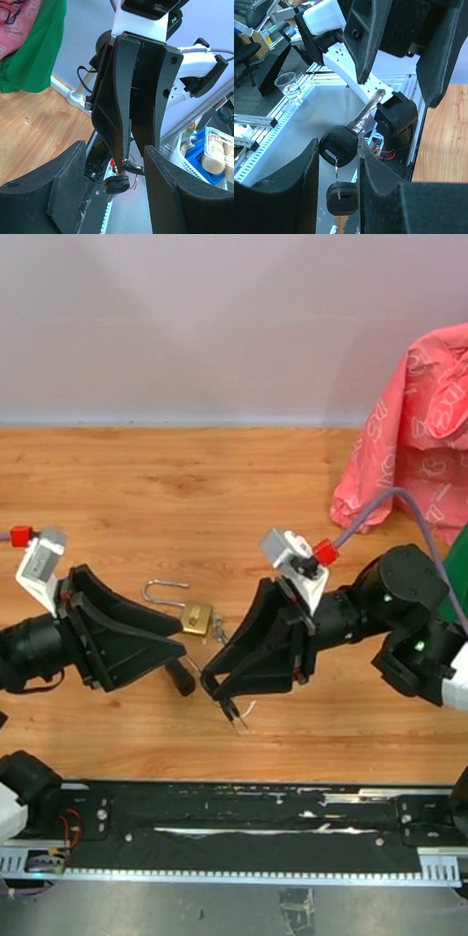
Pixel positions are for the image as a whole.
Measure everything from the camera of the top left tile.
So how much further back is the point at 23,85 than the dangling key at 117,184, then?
32.1 centimeters.
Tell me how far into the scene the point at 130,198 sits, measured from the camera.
63.2 centimeters.
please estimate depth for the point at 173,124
87.5 centimeters.
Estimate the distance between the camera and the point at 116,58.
18.8 centimeters.
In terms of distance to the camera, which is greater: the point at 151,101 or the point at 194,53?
The point at 194,53.
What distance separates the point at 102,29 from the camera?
75.1 centimeters.
